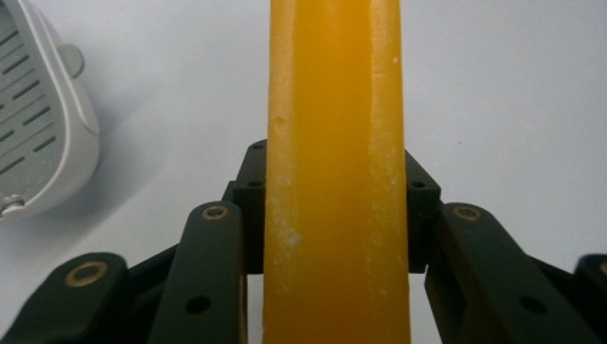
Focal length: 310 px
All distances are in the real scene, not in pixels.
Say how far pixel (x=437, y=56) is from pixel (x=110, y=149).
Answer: 9.4 in
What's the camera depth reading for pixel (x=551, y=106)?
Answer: 9.1 in
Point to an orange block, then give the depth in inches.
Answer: (x=337, y=144), 2.9 in
